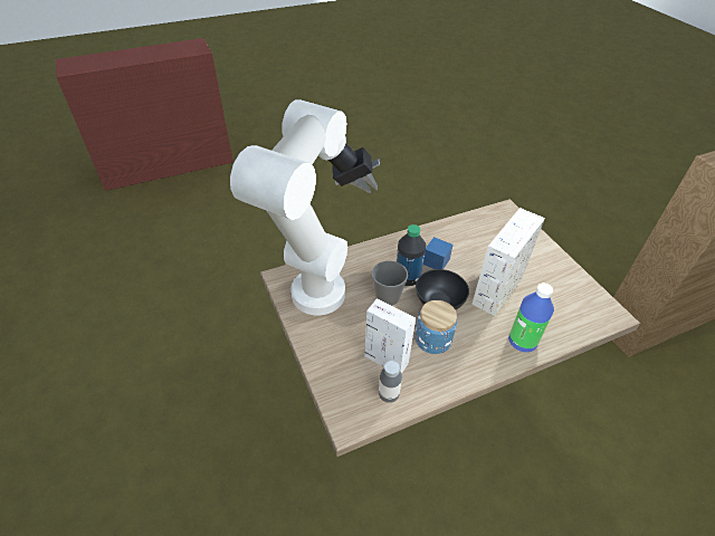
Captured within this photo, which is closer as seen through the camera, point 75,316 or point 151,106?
point 75,316

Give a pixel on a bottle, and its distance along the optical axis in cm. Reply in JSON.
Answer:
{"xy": [532, 319], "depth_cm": 104.7}

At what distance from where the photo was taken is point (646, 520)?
5.371 feet

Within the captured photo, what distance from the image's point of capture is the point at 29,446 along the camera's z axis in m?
1.78

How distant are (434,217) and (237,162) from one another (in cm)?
197.5

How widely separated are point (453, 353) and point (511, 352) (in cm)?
13.2

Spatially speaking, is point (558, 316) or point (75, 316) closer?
point (558, 316)

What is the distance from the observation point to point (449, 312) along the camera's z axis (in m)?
1.08

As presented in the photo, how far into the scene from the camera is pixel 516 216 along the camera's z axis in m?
1.15

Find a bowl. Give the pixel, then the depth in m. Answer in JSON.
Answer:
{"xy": [442, 287], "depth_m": 1.246}

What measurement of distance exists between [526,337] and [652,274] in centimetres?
106.2

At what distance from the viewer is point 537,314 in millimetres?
1035

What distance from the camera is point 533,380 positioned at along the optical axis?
78.81 inches

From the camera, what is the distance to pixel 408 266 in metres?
1.21

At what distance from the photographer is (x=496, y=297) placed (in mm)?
1155

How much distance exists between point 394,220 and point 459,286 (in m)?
1.49

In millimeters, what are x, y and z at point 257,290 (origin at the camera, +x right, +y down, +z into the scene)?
(-464, 106, 2311)

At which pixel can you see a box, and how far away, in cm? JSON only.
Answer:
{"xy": [506, 260], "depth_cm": 107.2}

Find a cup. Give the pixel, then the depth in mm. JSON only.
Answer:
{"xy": [389, 277], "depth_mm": 1230}

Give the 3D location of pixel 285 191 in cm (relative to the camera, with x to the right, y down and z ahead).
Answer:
(-11.6, -12.3, 79.9)

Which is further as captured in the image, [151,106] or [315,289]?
[151,106]
